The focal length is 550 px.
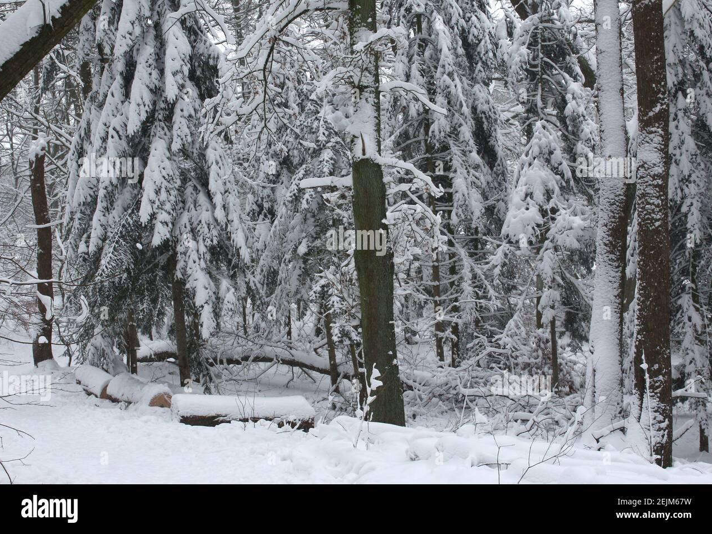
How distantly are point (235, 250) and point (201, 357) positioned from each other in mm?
3145

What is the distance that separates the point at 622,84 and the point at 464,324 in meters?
8.08

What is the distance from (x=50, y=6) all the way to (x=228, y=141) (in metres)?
7.64

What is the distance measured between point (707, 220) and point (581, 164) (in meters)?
3.59

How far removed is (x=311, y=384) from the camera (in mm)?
19376

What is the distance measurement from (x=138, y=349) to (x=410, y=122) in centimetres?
1101

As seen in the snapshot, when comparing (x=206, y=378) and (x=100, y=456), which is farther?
(x=206, y=378)

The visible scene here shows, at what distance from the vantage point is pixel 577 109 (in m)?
14.2

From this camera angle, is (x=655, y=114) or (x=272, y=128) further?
(x=272, y=128)

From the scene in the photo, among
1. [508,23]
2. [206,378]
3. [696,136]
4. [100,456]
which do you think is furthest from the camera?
[508,23]

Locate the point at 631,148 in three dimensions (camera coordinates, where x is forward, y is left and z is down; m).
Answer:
(10.41, -5.19, -2.24)

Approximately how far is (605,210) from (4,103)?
16.1 metres

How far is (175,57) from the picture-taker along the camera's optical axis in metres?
12.2

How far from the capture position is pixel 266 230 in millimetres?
16689

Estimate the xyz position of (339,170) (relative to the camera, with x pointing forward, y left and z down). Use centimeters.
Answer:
(1372, 42, -241)

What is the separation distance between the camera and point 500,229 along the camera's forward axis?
16.9m

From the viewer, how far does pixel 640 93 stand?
7.88 metres

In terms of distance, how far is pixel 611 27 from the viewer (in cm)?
934

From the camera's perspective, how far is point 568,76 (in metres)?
14.5

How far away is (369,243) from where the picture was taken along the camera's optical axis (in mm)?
7687

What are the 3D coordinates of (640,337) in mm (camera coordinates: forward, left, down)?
(7865, -4049, 998)

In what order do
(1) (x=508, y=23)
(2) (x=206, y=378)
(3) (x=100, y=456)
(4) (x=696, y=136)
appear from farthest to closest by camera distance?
1. (1) (x=508, y=23)
2. (2) (x=206, y=378)
3. (4) (x=696, y=136)
4. (3) (x=100, y=456)

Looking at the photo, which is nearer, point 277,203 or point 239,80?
point 239,80
